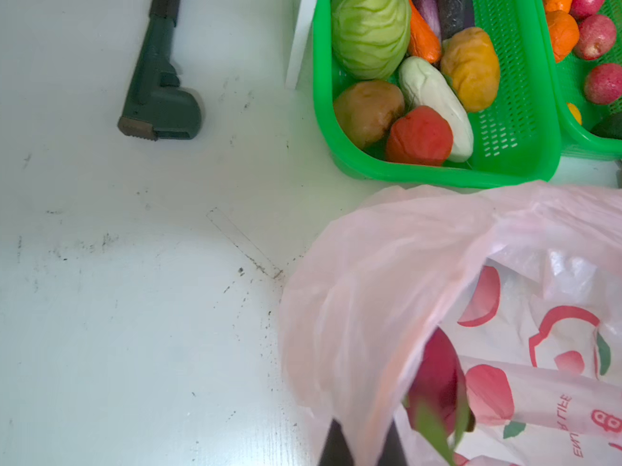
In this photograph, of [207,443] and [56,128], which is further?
[56,128]

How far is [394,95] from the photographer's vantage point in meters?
0.311

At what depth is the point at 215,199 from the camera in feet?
1.048

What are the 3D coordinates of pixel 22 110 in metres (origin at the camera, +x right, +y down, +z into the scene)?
(-0.237, -0.098, 0.309)

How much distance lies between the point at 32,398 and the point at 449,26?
514 millimetres

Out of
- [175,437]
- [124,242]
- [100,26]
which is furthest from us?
[100,26]

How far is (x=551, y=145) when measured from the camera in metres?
0.291

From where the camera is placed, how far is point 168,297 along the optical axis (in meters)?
0.297

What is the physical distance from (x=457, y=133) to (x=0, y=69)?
42.6cm

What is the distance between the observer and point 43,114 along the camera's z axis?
0.310 meters

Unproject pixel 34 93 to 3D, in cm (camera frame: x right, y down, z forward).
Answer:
(-23.3, -11.3, 31.3)

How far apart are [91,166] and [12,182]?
0.052m

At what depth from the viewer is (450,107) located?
13.05 inches

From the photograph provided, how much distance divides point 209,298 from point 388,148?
0.216 meters

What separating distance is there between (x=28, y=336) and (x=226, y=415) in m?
0.156

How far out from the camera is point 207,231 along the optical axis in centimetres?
31.3

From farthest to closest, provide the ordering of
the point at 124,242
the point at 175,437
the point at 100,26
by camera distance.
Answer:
the point at 100,26 → the point at 124,242 → the point at 175,437

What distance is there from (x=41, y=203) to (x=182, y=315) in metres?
0.139

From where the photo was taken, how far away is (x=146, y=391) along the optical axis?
0.924 ft

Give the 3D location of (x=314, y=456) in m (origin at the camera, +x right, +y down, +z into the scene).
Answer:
(0.006, 0.185, 0.290)

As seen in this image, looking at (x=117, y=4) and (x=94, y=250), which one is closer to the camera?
(x=94, y=250)

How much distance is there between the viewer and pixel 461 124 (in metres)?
0.334

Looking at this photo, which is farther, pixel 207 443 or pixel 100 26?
pixel 100 26
